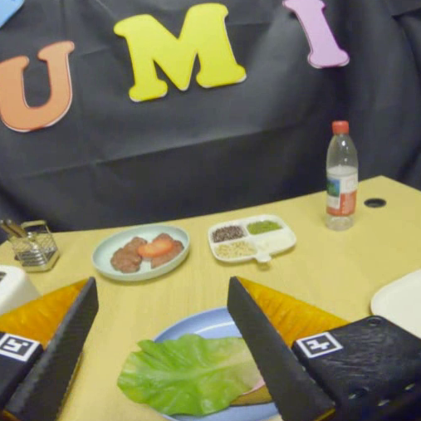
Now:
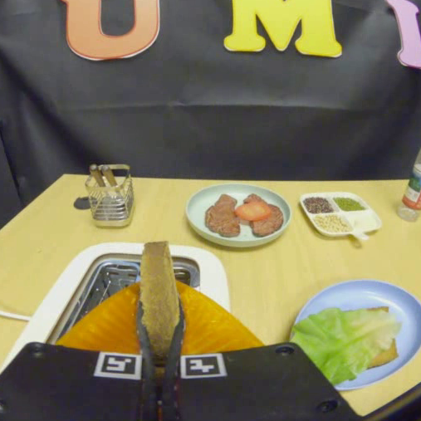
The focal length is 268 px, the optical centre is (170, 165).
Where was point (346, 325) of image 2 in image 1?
[207, 353]
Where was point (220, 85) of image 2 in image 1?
[131, 136]
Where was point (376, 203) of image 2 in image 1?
[299, 219]
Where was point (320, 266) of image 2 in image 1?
[214, 294]
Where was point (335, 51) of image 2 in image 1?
[239, 75]
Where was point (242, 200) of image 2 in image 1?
[151, 239]
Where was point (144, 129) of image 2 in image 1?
[74, 186]
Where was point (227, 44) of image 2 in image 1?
[133, 95]
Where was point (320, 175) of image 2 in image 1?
[248, 202]
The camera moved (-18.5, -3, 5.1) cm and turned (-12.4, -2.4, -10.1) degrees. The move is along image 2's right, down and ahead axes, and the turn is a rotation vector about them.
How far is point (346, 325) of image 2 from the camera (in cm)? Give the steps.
Same point in image 1: (207, 353)
Lens distortion: too large to triangulate
Depth by eye ≈ 19.4 cm
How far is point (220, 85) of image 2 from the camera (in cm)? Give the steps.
Same point in image 1: (131, 136)
Lens distortion: too large to triangulate
Depth by eye ≈ 69.3 cm
